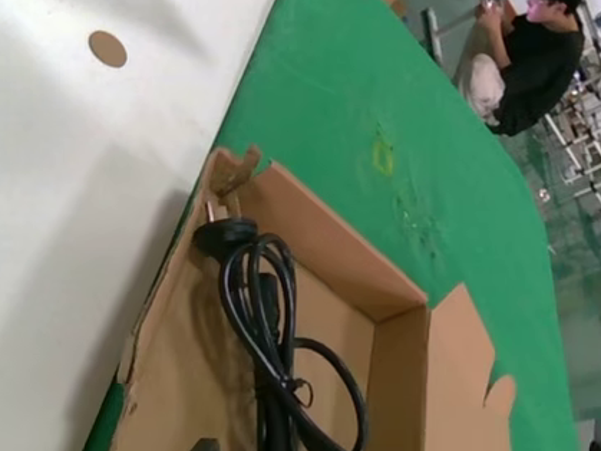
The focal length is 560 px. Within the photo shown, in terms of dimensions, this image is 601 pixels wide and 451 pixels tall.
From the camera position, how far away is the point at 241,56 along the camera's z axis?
48.2 cm

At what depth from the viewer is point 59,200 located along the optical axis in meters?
0.312

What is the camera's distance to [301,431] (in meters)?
0.301

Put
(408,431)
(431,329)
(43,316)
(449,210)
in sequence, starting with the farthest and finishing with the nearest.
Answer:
(449,210)
(431,329)
(408,431)
(43,316)

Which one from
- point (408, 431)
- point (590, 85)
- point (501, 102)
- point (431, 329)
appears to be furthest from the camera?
point (590, 85)

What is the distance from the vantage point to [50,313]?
286mm

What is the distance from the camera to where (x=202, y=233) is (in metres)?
0.342

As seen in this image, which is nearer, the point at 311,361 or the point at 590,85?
the point at 311,361

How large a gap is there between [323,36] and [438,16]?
3419 mm

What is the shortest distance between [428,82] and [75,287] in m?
0.585

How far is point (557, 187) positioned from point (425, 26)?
5.337 ft

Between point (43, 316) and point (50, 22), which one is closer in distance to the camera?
point (43, 316)

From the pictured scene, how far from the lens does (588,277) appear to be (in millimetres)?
3726

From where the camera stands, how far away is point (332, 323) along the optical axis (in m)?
0.422

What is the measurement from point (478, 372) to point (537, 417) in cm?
16.6

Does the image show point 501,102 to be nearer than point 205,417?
No

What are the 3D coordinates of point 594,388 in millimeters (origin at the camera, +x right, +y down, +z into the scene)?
(1668, 928, 3018)

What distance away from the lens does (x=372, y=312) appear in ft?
1.475

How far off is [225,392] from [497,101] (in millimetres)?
2290

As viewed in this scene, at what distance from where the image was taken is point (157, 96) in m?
0.393

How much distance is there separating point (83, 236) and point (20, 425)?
0.099m

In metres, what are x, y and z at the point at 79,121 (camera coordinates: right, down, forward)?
(-0.127, -0.060, 0.340)

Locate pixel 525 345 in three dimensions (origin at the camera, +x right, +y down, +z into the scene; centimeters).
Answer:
(27.8, 14.8, 66.8)
